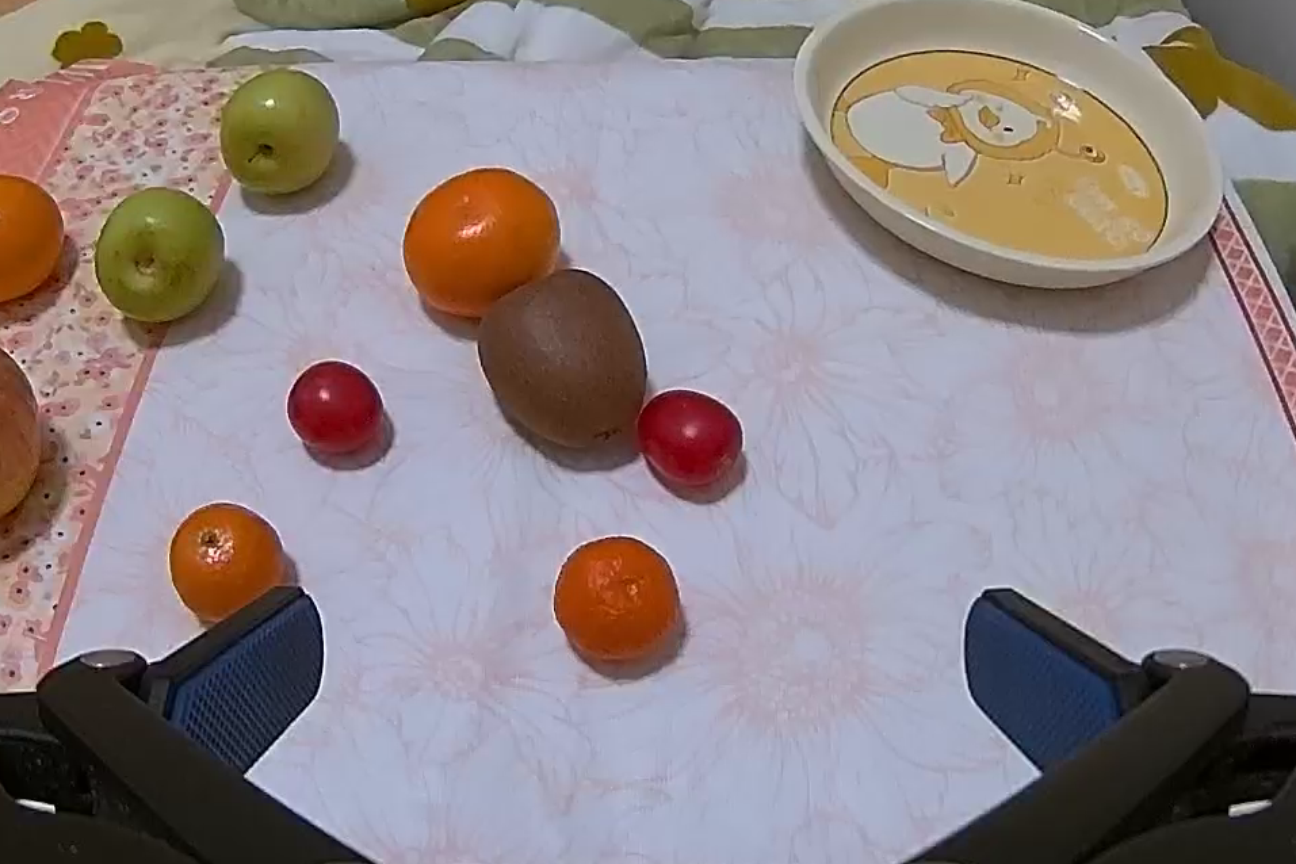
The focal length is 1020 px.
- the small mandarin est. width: 4 cm.
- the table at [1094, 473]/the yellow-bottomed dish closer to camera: The table.
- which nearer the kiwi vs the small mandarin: The small mandarin.
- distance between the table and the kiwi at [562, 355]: 20 cm.
